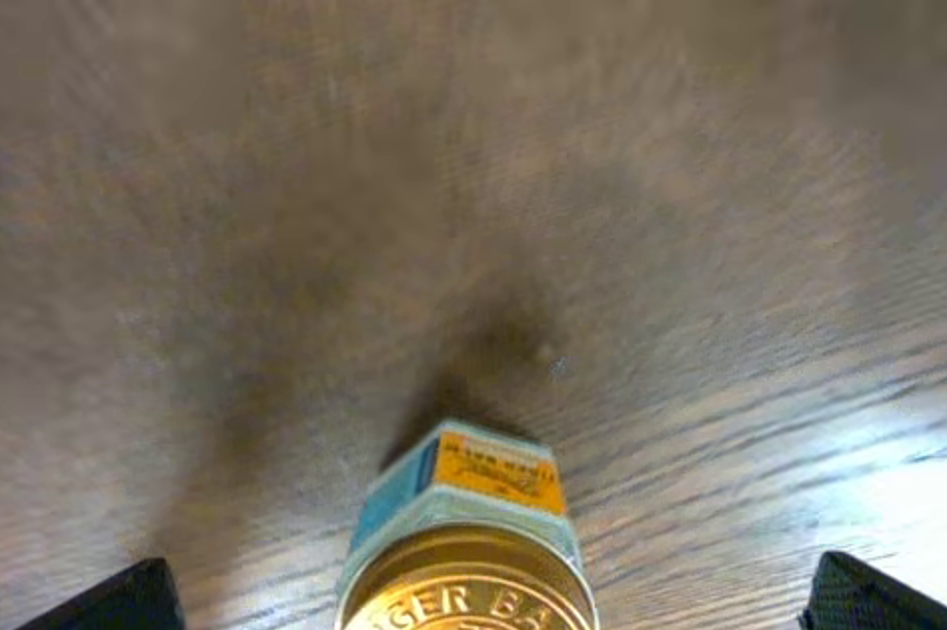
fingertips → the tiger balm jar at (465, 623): 0.007 m
